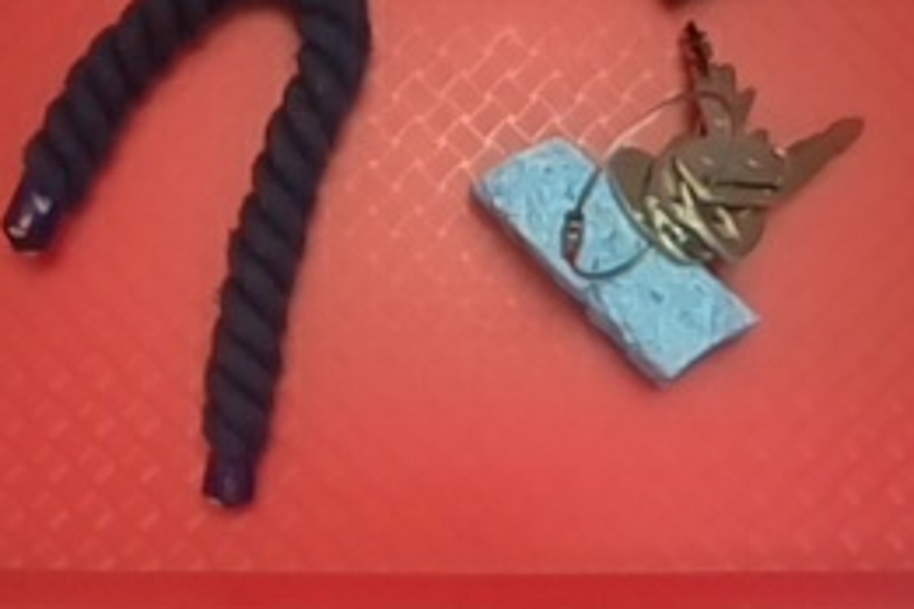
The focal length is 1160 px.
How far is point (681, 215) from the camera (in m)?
0.269
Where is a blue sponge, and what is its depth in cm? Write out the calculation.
Pixel: (667, 309)
Edges: (512, 158), (705, 351)
Size in pixels = √((705 - 512)² + (351 - 158)²) = 273 px
True size ≈ 6.4 cm
Depth = focal length × true size / size in pixels = 1160 × 6.4 / 273 = 27.2 cm
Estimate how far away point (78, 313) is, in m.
0.290
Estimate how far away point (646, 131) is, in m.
0.296
